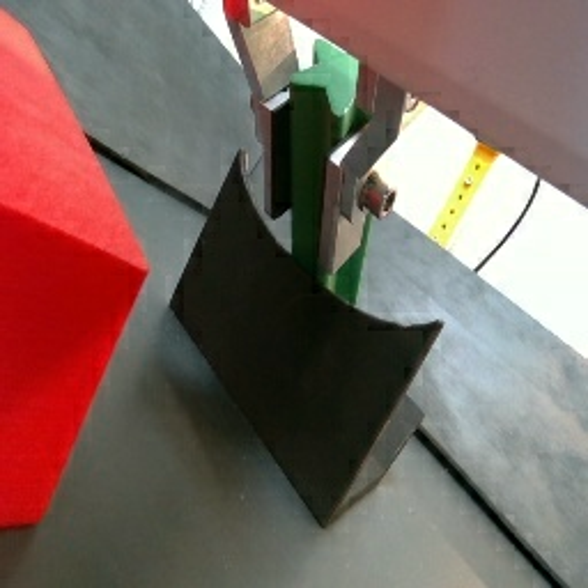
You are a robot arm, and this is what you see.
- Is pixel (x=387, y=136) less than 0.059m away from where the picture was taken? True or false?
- False.
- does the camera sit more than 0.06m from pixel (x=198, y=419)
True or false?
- True.
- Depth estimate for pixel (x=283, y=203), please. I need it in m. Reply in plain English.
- It's 0.154m away.
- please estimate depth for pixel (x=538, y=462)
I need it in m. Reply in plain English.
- Pixel (x=538, y=462) sits about 0.321m away.
